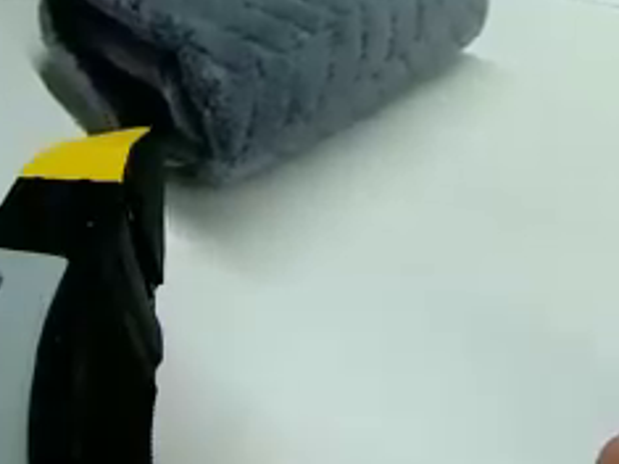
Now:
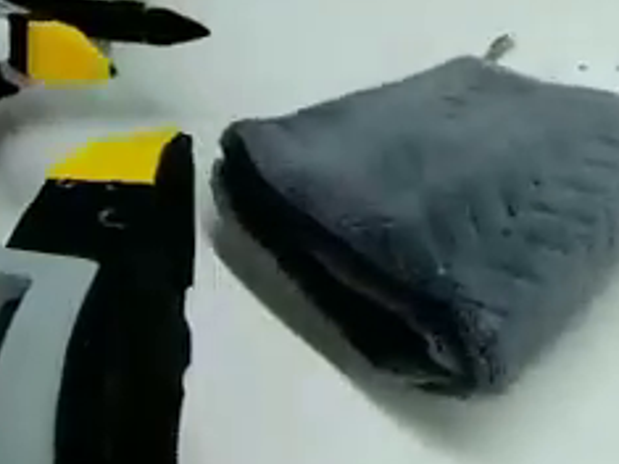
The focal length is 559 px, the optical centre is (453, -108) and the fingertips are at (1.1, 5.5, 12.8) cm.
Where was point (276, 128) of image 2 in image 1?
out of view
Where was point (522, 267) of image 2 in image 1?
[265, 38]
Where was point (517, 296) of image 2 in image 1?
[248, 55]
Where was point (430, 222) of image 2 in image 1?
out of view
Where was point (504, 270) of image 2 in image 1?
[243, 35]
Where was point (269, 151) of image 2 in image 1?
out of view
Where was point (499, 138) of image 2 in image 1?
out of view
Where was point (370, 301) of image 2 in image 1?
[131, 76]
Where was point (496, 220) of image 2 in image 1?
out of view
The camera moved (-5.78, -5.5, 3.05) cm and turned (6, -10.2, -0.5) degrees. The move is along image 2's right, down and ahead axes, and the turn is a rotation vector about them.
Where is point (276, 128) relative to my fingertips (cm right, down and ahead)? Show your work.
In image 1: out of view, so can't triangulate
Estimated depth ~ 23.0 cm
Right of the camera ~ -8.1 cm
Down from the camera ~ 10.8 cm
From the fingertips = (right, down, depth) - fingertips = (-8.1, 10.8, 23.0) - (1.1, 5.5, 12.8) = (-9.2, 5.3, 10.2) cm
Would the fingertips close on that exact spot? no
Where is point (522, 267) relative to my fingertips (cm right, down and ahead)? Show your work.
In image 1: (265, 38)
Lens distortion: too large to triangulate
Estimated depth ~ 15.0 cm
Right of the camera ~ 2.2 cm
Down from the camera ~ 12.1 cm
From the fingertips = (right, down, depth) - fingertips = (2.2, 12.1, 15.0) - (1.1, 5.5, 12.8) = (1.1, 6.6, 2.2) cm
Would the fingertips close on that exact spot? no
